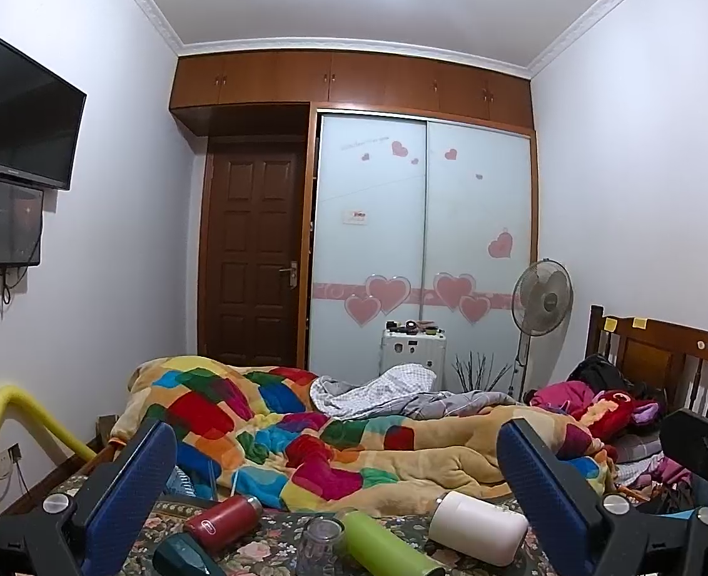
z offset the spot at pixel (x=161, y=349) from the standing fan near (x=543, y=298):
1.8 ft
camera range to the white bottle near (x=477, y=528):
1.4 ft
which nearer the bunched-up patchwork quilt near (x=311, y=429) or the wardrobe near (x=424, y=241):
the bunched-up patchwork quilt
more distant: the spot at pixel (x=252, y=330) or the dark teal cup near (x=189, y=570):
the spot at pixel (x=252, y=330)
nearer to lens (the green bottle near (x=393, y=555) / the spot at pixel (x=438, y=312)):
the green bottle near (x=393, y=555)
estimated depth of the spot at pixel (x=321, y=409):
4.0 ft
